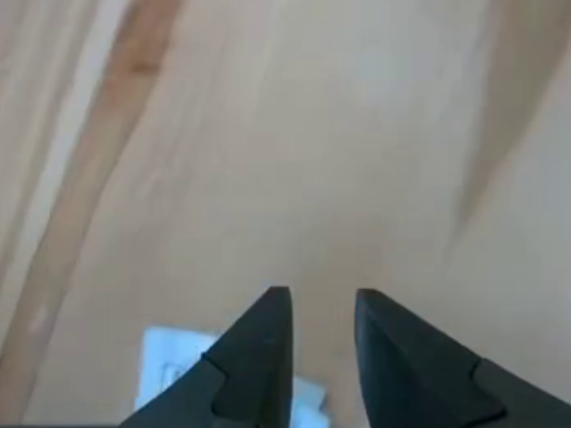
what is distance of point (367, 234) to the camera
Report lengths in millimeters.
Roughly 140 mm from the viewpoint.
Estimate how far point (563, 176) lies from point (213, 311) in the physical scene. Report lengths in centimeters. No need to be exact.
My estimate is 10 cm.
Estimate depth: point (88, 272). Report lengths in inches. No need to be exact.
Maybe 6 in.
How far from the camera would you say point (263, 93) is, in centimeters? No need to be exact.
Somewhere near 15 cm.
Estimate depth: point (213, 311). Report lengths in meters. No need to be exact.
0.14 m from the camera.
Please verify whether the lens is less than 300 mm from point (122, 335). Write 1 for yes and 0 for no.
1
